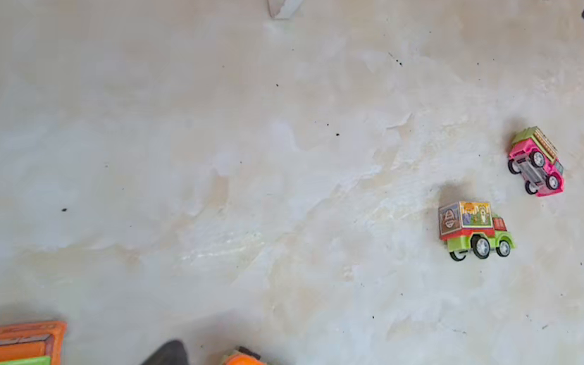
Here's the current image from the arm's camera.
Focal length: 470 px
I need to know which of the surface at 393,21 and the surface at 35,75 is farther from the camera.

the surface at 393,21

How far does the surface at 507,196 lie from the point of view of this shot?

14.6 inches

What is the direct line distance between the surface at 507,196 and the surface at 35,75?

12.9 inches

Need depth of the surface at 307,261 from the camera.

12.6 inches

